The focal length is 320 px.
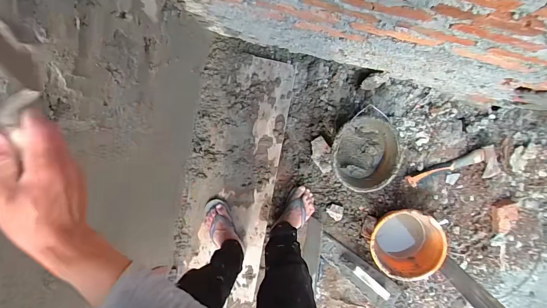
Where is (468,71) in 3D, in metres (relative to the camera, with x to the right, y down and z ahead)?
(0.478, -0.201, 0.759)

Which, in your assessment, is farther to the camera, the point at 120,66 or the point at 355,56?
the point at 355,56

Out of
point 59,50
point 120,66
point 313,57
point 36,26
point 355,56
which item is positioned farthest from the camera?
point 313,57

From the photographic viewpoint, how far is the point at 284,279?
0.760m

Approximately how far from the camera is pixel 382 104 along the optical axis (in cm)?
111.4

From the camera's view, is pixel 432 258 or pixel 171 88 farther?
pixel 432 258

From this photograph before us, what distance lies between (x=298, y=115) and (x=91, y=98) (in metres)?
0.710

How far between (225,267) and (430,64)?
781 millimetres

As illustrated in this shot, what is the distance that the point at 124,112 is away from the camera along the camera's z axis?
68.5 cm

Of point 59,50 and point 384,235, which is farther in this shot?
point 384,235

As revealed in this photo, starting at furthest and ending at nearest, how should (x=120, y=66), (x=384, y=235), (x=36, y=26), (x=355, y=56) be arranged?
(x=384, y=235) > (x=355, y=56) > (x=120, y=66) > (x=36, y=26)

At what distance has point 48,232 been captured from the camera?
0.324 m

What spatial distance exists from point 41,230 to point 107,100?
360 millimetres

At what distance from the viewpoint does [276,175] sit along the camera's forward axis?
1205 millimetres

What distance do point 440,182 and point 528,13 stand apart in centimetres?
85.5

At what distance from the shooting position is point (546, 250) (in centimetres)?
117.8

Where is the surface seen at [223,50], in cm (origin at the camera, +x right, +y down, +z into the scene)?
(-16.5, -34.8, 108.6)

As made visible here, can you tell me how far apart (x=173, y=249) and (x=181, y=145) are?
41.6 cm

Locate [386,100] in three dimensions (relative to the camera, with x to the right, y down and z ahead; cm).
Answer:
(40.1, -19.0, 111.4)

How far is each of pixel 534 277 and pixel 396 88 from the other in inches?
35.67

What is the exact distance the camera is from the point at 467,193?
45.91 inches

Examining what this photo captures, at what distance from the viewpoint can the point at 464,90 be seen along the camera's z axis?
41.20 inches

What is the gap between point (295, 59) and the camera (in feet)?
3.537
